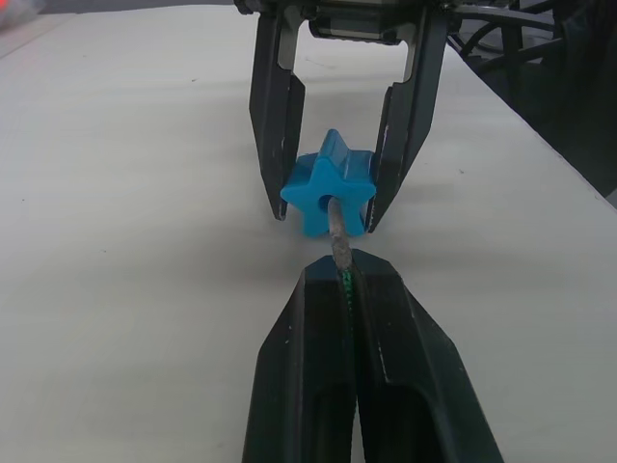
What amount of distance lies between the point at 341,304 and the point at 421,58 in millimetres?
85

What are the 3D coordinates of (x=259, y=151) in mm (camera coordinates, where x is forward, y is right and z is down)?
(129, -17, -27)

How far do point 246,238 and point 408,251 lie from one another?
0.194 ft

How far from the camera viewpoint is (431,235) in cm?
14.0

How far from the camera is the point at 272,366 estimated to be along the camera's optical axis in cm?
6.4

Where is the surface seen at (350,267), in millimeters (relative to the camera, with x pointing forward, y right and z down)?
(85, 9, 8)

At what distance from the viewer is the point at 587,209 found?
153 mm

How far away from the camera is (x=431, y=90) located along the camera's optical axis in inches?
4.61

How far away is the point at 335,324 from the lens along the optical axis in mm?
64

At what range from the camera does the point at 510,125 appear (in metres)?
0.208

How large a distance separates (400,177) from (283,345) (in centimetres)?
7.5

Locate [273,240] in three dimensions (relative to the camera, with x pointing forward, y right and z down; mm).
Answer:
(141, -13, 3)

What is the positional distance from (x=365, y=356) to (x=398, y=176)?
0.072 m

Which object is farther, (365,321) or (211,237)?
(211,237)

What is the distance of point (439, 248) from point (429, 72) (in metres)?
0.059

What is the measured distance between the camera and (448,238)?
0.138 meters

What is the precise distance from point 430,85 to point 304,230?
6.2 cm

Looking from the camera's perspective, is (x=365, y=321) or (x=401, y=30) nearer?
(x=365, y=321)

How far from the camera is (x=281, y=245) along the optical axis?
0.455 feet

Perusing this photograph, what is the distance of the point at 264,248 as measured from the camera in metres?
0.138

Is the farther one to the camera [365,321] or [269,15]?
[269,15]
